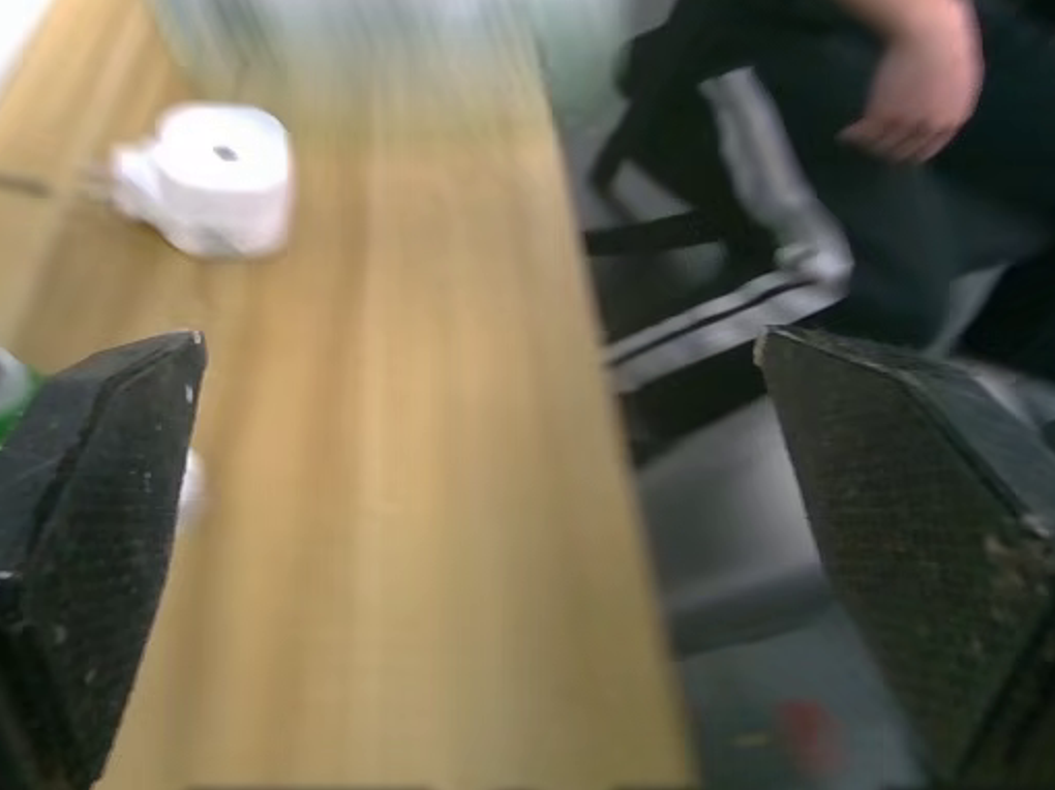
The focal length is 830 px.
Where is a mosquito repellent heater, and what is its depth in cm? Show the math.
Location: (207, 176)
Endpoints: (110, 180), (290, 180)
Size in the image = 290 - 110 = 180 px
True size ≈ 8.1 cm
Depth = focal length · true size / size in the image = 830 · 8.1 / 180 = 37.4 cm
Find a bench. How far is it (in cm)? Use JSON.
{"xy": [420, 484], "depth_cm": 29.9}
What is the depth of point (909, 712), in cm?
7.2
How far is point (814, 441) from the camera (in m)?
0.090
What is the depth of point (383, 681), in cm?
25.4
